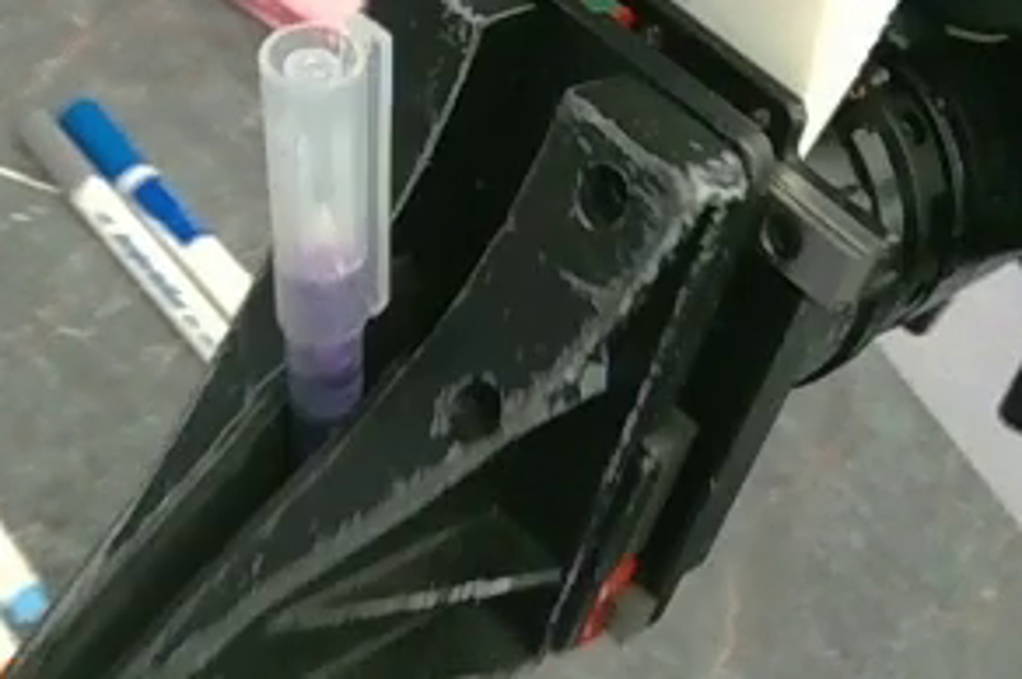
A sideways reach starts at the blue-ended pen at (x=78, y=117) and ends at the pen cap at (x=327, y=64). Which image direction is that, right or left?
right

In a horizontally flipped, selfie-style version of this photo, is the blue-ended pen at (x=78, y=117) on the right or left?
right

